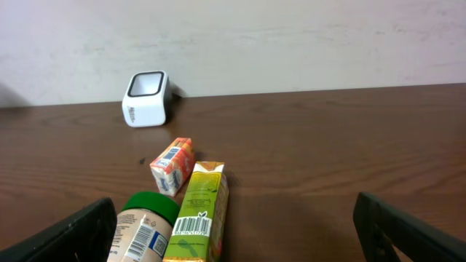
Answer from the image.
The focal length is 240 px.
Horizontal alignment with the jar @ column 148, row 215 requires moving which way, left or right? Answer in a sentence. Relative to the gripper, the jar @ column 148, row 215 is on the left.
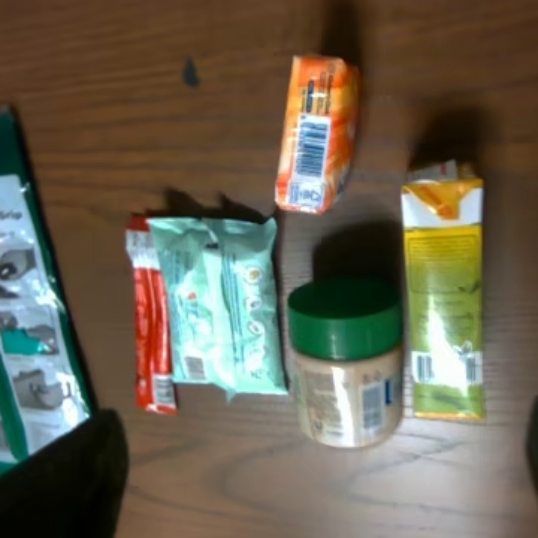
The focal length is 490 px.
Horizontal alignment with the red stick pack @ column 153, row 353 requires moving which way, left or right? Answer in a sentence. Relative to the gripper, the red stick pack @ column 153, row 353 is on the left.
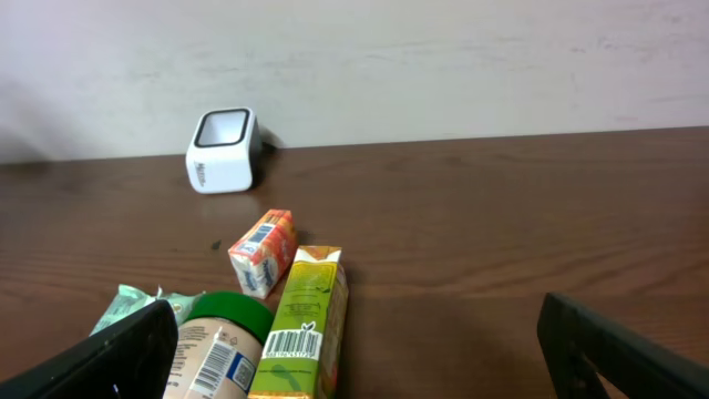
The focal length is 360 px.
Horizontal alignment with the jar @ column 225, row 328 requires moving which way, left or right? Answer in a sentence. Relative to the gripper, the jar @ column 225, row 328 is on the left.
